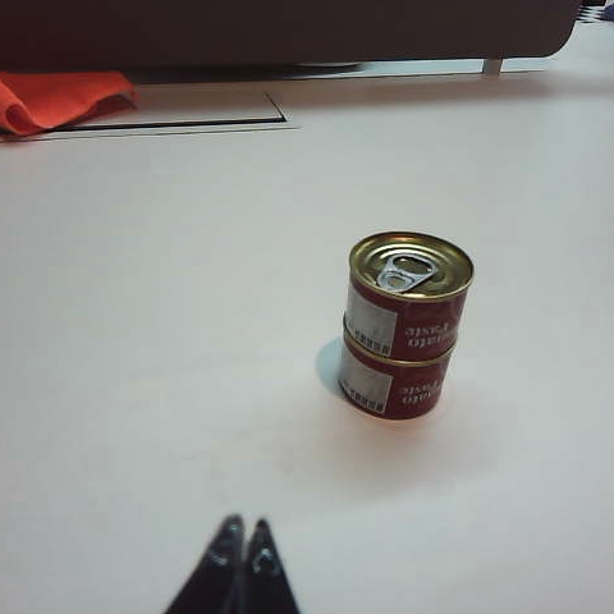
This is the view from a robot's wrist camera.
Moving forward 8 cm along where it's aimed, does the hand stay short of the pull-tab lid at <408, 265>?
Answer: Yep.
right shift needed to reach the pull-tab lid at <408, 265>?
Answer: Yep.
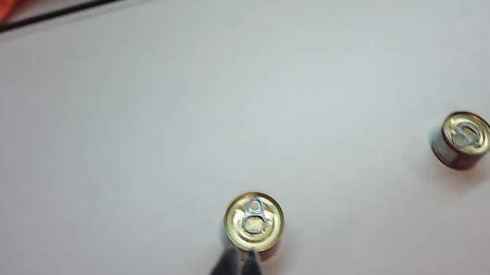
Moving forward 40 cm along where it's aimed, does the hand stay short of the can at <464, 138>?
Answer: Nope.
right shift needed to reach the can at <464, 138>?
Answer: Yep.
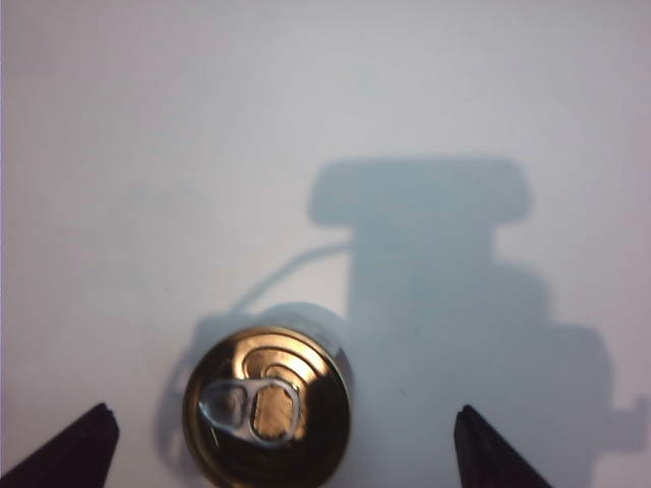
Moving forward 2 cm along where it's aimed, does the hand stay short of the can at <268, 397>?
Answer: Yep.
right shift needed to reach the can at <268, 397>?
Answer: Nope.
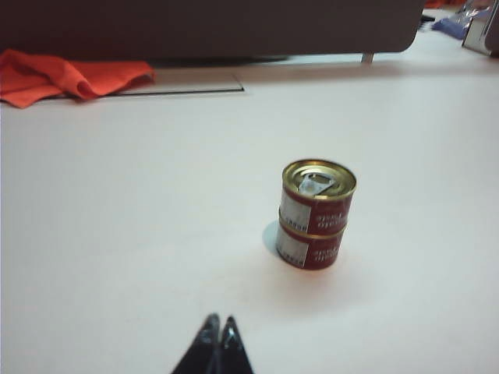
Moving forward 9 cm along where it's aimed, does the hand stay short of the can at <317, 186>?
Answer: Yep.
right shift needed to reach the can at <317, 186>?
Answer: Yep.
